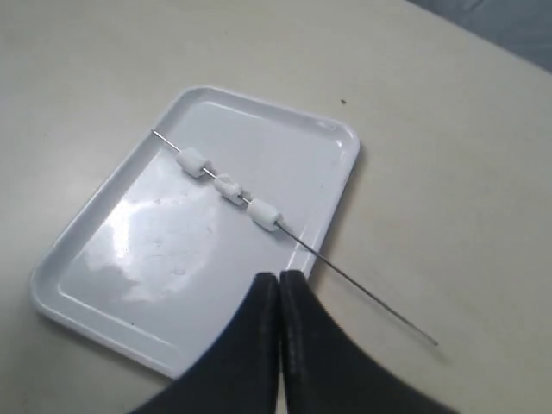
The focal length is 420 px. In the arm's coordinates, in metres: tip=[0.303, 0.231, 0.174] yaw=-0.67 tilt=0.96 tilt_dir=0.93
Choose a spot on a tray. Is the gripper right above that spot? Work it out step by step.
Tray: at (152, 267)
Spot straight below the gripper: (279, 409)
Error right in the image ≈ -0.101 m
Error up in the image ≈ 0.100 m
Image right, in the arm's axes = (cos(yaw), sin(yaw)) = (cos(-0.67), sin(-0.67)) = (0.784, -0.621)
Image up, in the arm's axes = (-sin(yaw), cos(yaw)) = (0.621, 0.784)
Move = error right × image right + error up × image up = -0.101 × (0.784, -0.621) + 0.100 × (0.621, 0.784) = (-0.017, 0.141) m
Goal = tip + move = (0.303, 0.231) + (-0.017, 0.141) = (0.286, 0.372) m
Length of the move = √((-0.017)² + 0.141²) = 0.142 m
Lined up (within 0.02 m)? 0.142 ≥ 0.02, so no
